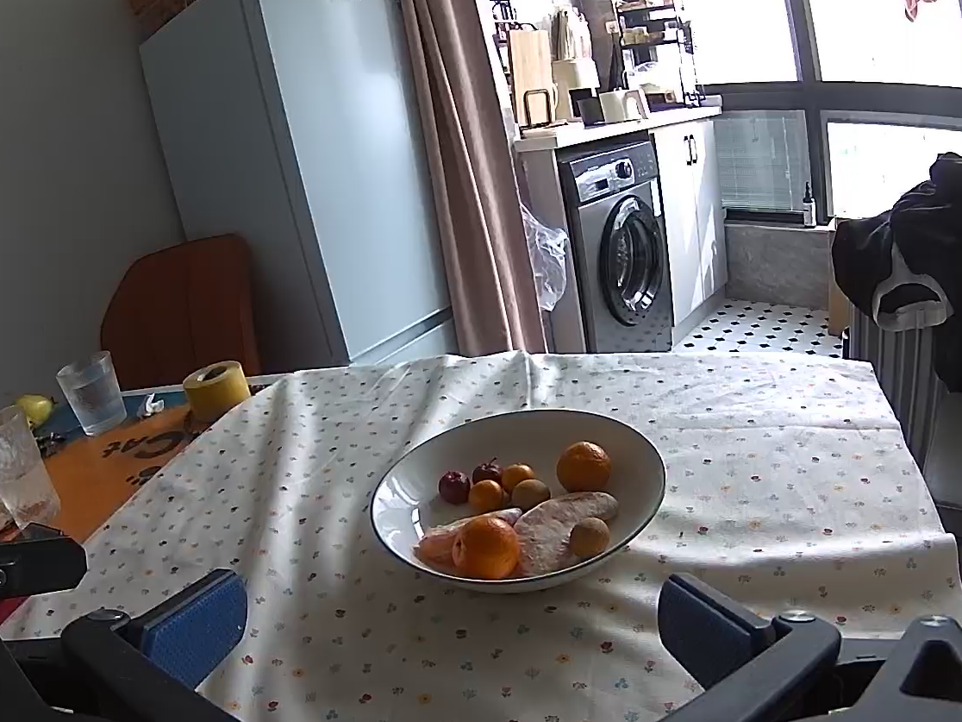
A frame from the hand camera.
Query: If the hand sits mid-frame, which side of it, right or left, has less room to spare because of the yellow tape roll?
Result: left
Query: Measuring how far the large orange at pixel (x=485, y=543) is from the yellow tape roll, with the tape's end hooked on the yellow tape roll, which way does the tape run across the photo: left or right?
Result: right
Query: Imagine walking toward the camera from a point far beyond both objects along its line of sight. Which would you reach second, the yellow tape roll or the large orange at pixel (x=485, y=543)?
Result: the large orange
